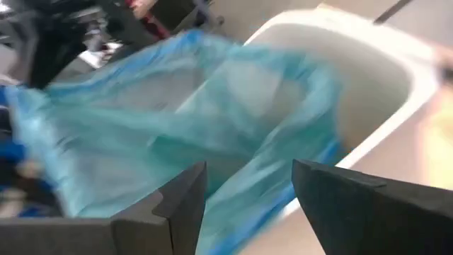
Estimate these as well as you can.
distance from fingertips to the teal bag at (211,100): 17.1 cm
